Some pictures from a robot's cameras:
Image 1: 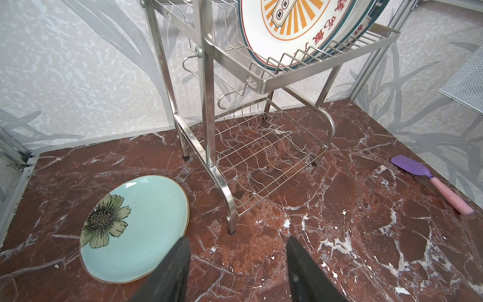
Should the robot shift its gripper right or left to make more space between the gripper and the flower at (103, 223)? right
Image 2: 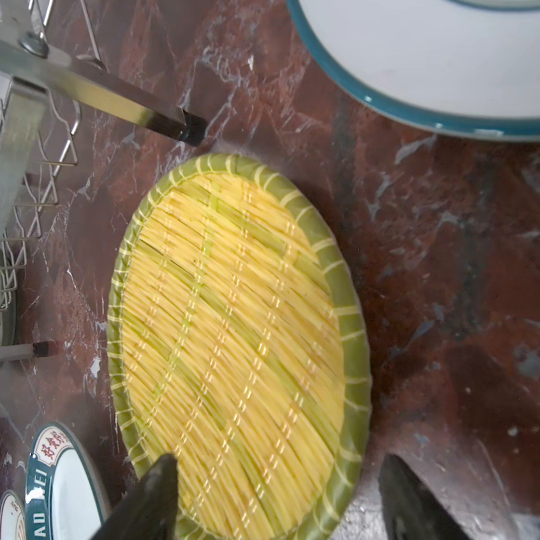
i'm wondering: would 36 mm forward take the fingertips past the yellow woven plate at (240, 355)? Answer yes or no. no
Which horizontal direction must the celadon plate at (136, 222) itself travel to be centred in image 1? right
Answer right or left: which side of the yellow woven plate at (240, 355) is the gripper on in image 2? right
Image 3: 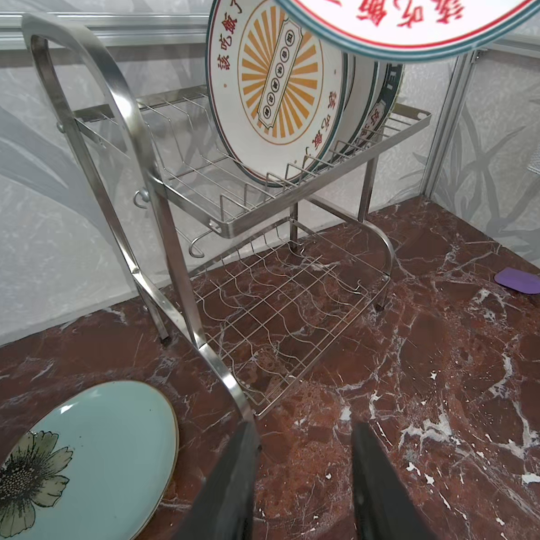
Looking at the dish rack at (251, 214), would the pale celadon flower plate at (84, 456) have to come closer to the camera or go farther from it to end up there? closer
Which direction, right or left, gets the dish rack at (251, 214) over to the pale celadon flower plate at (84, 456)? left
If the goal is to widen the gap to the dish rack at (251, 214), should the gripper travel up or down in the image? down
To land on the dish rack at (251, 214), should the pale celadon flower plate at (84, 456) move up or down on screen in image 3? up
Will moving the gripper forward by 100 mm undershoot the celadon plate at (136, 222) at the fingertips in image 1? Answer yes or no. yes
